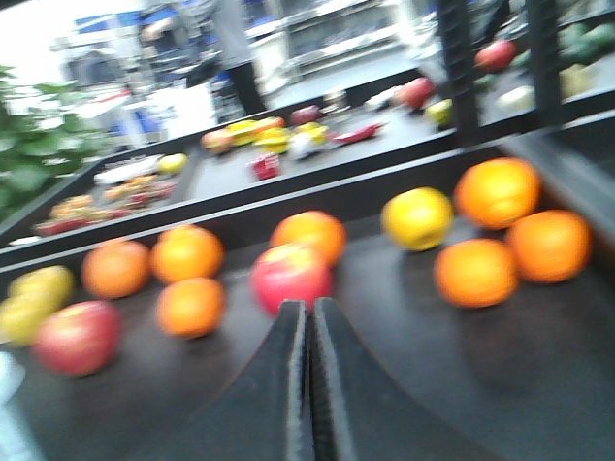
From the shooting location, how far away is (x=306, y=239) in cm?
65.4

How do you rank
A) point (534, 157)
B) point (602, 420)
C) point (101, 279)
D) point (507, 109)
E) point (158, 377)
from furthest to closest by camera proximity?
1. point (507, 109)
2. point (101, 279)
3. point (534, 157)
4. point (158, 377)
5. point (602, 420)

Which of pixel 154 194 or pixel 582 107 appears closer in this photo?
pixel 582 107

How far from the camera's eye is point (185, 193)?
4.065ft

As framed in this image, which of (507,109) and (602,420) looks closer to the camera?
(602,420)

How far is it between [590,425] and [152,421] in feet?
1.36

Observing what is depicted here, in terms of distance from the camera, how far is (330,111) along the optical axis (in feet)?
4.89

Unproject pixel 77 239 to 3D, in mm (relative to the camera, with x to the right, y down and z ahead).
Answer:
(-474, 18, 999)

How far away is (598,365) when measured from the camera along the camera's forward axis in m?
0.42

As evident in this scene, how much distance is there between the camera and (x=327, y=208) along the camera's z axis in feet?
2.68

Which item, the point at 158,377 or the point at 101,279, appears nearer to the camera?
the point at 158,377

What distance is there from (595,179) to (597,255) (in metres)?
0.12

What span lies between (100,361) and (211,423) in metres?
0.63

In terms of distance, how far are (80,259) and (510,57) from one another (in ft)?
4.05

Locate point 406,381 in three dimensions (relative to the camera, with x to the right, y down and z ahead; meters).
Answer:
(0.095, 0.145, 0.470)

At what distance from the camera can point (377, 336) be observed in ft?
1.77

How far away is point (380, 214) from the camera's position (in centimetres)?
81.2

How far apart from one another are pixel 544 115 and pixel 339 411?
31.55 inches

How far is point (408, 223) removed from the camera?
636 mm

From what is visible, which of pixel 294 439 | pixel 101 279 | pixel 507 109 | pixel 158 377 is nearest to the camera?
pixel 294 439

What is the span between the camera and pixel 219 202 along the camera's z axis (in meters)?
0.94

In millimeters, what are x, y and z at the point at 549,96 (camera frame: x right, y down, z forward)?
(370, -205, 738)

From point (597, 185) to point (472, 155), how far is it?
0.23m
